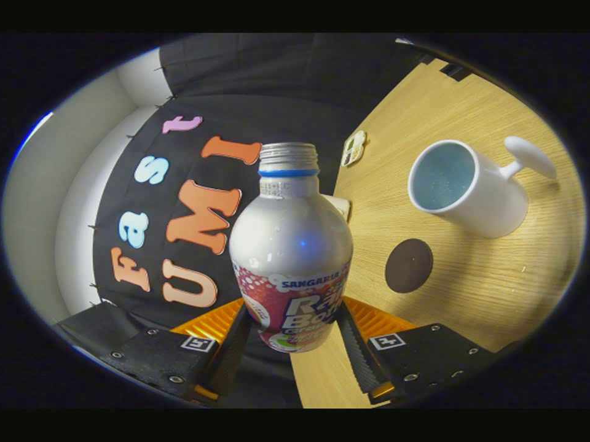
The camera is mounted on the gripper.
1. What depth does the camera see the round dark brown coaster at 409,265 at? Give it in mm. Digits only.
211
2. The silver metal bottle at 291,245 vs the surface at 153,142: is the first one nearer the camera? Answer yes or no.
yes
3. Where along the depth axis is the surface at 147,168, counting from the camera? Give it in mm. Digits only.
691
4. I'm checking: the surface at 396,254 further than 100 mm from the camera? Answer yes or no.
yes
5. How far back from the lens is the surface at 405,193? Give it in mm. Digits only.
265
